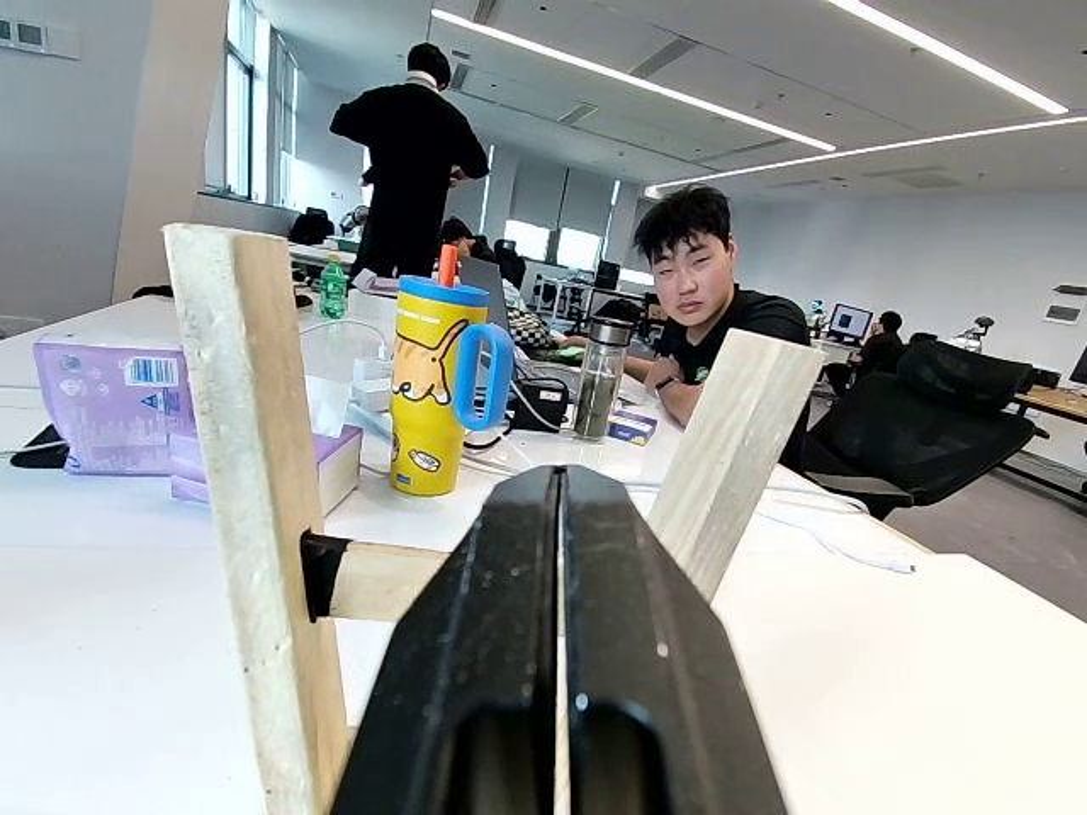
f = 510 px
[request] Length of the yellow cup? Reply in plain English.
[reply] Somewhere around 20.1 cm.
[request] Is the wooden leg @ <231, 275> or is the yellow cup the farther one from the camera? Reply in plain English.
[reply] The yellow cup sits farther back.
